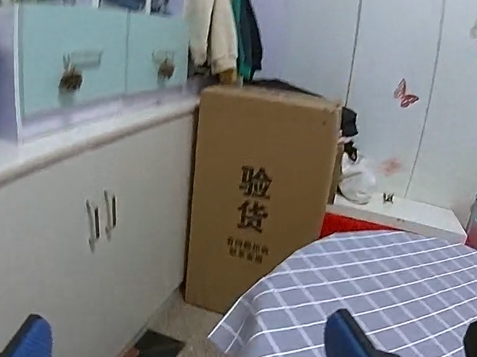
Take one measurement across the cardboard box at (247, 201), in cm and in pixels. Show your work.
True span ≈ 45.1 cm
Opposite edges: (192, 197), (325, 208)
Span in the image = √((325 - 192)² + (208 - 197)²) = 133 px
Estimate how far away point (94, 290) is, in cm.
93.2
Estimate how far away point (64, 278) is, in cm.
80.7
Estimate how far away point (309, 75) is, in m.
1.651
